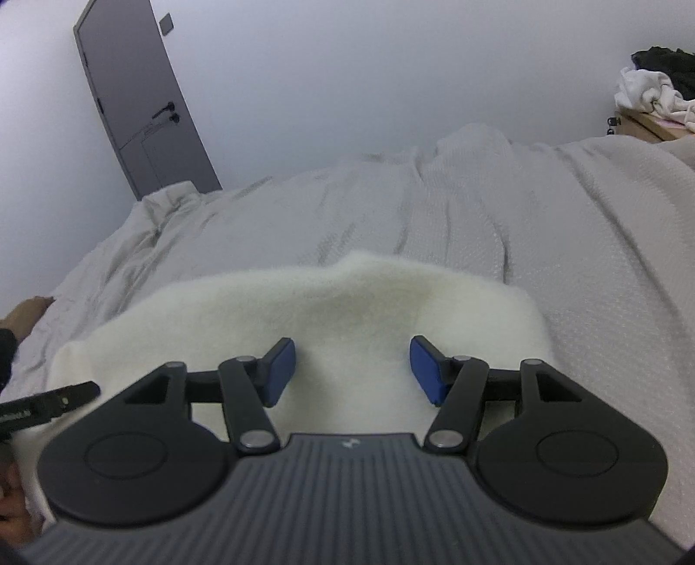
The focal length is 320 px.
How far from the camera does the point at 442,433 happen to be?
0.060 metres

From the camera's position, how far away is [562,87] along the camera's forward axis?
63.5 cm

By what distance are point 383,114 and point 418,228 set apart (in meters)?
0.767

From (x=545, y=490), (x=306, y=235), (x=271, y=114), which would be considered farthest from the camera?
(x=271, y=114)

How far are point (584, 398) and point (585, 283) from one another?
168mm

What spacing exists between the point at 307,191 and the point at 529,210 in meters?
0.389

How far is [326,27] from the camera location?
81.1 centimetres

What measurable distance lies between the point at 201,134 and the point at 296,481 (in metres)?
1.641

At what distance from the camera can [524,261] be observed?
23.3 centimetres

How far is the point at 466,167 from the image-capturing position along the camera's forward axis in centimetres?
39.1

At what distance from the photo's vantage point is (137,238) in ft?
2.114

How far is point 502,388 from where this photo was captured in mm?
84

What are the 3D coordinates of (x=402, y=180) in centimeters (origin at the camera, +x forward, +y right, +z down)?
(44.7, 6.6, -13.5)

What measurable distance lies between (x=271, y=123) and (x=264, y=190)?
0.632m

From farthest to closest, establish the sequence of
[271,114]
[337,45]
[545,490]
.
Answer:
[271,114] → [337,45] → [545,490]

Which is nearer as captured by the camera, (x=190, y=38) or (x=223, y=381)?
(x=223, y=381)

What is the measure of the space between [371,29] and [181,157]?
1236 mm

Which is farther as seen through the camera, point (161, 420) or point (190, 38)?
point (190, 38)

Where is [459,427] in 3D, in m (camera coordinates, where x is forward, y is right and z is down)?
(0.062, 0.022, 0.032)

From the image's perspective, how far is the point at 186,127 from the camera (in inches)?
53.11

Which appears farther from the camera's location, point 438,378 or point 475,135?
point 475,135

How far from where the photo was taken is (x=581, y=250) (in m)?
0.216

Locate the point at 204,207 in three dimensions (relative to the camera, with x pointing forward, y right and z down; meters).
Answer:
(0.756, -0.386, -0.173)
